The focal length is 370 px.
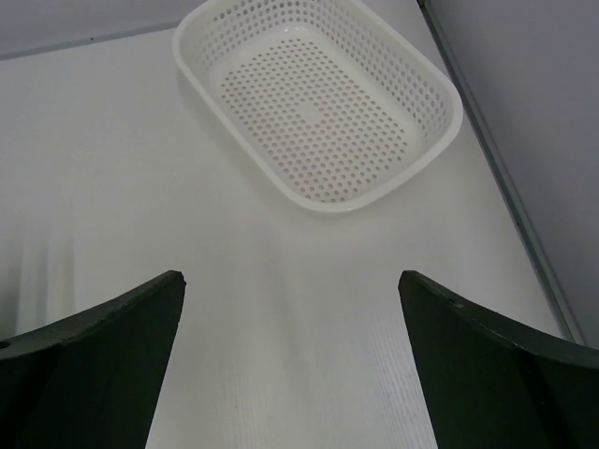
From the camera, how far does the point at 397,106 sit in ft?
1.645

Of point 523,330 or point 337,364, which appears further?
point 337,364

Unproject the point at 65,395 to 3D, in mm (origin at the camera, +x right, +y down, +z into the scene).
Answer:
(-47, 34, 73)

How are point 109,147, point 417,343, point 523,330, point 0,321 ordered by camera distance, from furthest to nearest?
point 109,147 → point 0,321 → point 417,343 → point 523,330

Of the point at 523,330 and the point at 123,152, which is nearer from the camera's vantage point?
the point at 523,330

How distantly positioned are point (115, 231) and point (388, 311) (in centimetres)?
35.4

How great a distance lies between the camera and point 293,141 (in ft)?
1.635

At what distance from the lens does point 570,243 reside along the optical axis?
1.362 feet

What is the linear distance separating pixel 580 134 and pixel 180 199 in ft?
1.520

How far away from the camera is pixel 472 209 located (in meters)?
0.457

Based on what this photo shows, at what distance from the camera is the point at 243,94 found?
52.9 centimetres

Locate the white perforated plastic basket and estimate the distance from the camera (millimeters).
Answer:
(318, 103), 517 millimeters

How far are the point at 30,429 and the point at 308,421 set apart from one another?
1.198ft

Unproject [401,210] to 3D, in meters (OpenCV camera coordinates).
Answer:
(0.129, -0.021, 0.460)

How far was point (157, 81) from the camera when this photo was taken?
0.550 m

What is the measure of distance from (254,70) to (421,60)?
0.794 feet

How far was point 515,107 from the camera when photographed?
0.460m

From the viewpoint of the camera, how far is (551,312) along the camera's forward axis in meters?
0.411
